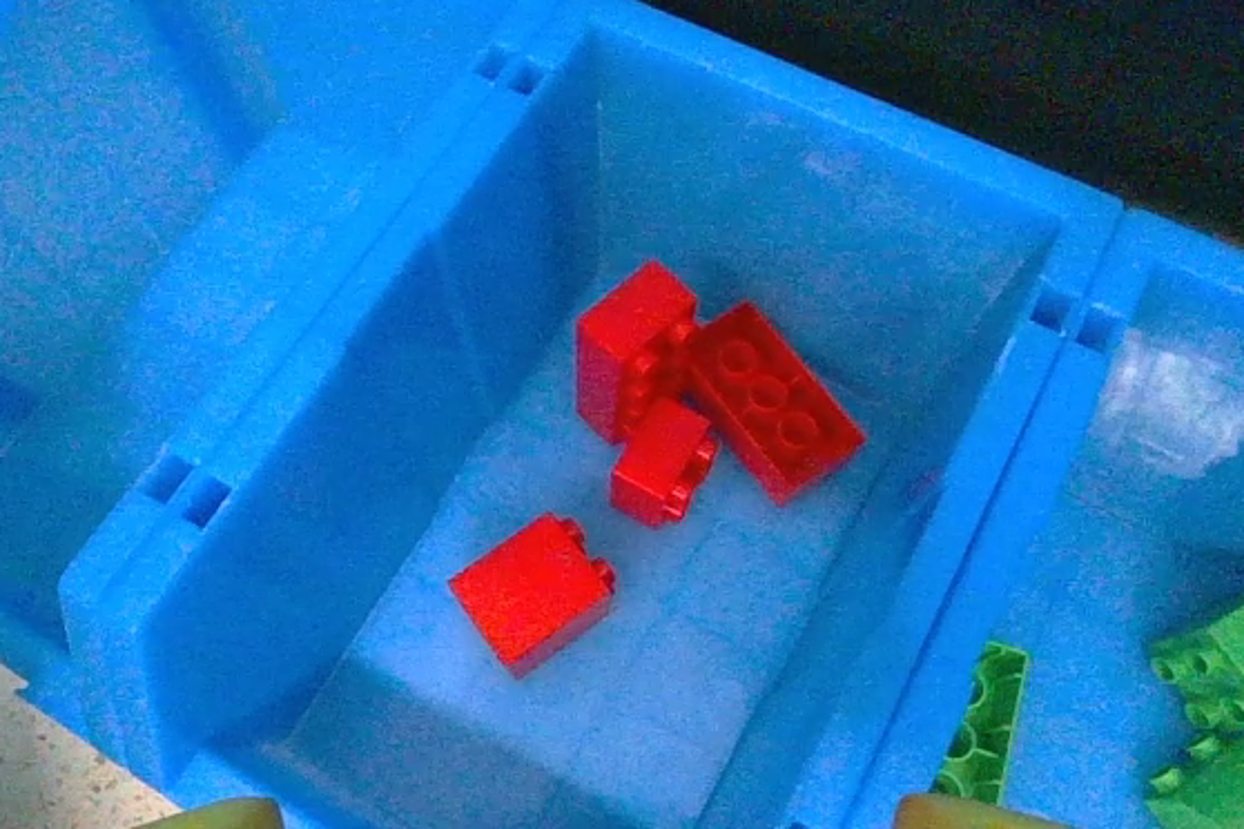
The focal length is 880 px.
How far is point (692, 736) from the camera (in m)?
0.276
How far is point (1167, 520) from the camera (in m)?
0.278
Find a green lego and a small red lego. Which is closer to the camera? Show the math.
Green lego: pixel (1222, 803), depth ≈ 24.2 cm
Small red lego: pixel (667, 457), depth ≈ 27.2 cm
Compare the depths: 24.2 < 27.2
Answer: green lego
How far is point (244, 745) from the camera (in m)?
0.250
